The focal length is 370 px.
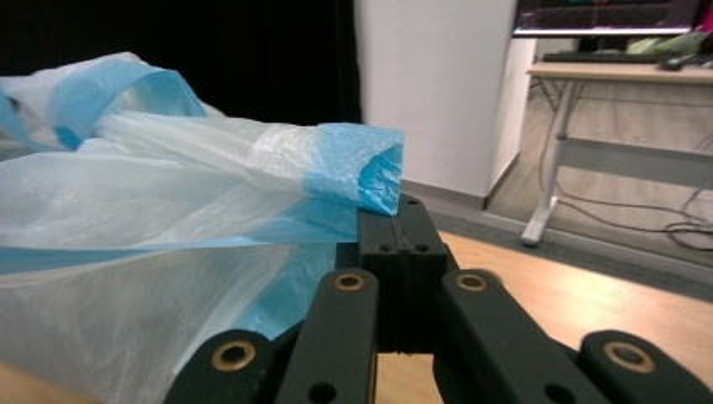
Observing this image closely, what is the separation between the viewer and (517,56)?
1704mm

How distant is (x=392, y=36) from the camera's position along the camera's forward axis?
5.682 feet

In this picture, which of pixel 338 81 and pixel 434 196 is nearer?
pixel 338 81

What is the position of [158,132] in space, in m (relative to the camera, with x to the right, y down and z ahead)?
(-0.087, -0.031, 0.162)

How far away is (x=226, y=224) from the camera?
5.32 inches

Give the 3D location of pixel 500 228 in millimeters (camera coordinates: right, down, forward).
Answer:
(687, 126, 1736)

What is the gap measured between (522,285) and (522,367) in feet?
1.43

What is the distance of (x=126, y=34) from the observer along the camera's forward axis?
1.14m

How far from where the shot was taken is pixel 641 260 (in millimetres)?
1476

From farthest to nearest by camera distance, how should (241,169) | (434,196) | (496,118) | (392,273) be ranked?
(434,196)
(496,118)
(241,169)
(392,273)

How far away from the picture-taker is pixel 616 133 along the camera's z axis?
286.1cm

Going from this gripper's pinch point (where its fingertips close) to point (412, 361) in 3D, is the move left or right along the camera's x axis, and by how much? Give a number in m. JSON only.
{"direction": "right", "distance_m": 0.046}

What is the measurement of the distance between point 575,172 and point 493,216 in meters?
0.85

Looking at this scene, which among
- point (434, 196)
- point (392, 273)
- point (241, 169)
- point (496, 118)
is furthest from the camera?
point (434, 196)

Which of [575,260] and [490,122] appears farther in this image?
[490,122]

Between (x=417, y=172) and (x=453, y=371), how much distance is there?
193.5 centimetres

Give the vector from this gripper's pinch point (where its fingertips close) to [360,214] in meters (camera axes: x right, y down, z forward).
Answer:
(-0.007, -0.003, -0.009)

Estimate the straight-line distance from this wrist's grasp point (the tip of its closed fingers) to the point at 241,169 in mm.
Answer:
63

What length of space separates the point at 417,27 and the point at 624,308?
156.1cm

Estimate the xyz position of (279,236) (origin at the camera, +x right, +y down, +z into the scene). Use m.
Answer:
(-0.025, 0.012, 0.123)

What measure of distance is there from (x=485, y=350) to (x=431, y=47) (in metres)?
1.81

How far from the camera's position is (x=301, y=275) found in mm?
135

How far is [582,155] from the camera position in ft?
5.36

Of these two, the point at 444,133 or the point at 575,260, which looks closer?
the point at 575,260

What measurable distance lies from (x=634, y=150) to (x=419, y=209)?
183.6cm

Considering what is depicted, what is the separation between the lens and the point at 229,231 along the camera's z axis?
13.2cm

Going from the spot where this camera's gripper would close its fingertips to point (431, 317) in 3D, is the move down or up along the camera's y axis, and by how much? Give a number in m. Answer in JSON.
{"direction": "down", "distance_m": 0.019}
